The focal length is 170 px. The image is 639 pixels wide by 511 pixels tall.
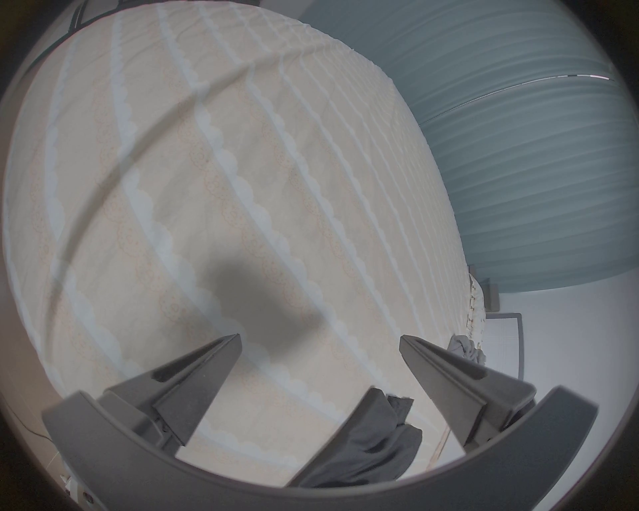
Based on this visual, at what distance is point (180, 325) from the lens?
9.2 cm

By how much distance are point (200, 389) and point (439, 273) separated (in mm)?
594

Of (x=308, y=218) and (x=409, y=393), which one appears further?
(x=409, y=393)

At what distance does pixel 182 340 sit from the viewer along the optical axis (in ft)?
0.298

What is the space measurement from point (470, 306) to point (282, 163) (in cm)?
139.9

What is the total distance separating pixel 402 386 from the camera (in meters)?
0.261

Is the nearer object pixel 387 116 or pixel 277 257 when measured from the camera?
pixel 277 257

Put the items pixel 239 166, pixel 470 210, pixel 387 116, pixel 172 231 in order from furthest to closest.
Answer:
pixel 470 210, pixel 387 116, pixel 239 166, pixel 172 231

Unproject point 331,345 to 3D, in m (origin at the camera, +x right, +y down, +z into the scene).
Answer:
(0.014, 0.096, 0.171)

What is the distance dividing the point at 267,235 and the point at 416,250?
33.1 centimetres

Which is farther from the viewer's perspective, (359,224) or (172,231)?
(359,224)

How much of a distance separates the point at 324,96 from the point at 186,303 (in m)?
0.343

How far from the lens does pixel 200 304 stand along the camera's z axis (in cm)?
10.4

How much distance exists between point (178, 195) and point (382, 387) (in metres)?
0.341

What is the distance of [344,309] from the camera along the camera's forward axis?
0.189 m

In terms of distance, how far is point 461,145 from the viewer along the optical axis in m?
0.886

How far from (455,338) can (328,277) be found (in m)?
0.675

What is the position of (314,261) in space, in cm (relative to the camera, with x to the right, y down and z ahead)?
(-0.5, 0.6, 17.2)

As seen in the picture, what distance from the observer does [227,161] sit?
0.415ft

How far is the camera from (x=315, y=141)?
0.195 m

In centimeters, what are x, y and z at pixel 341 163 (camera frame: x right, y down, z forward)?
(3.2, -12.9, 22.2)

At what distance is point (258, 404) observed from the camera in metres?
0.113

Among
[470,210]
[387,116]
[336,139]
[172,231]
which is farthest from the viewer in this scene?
[470,210]
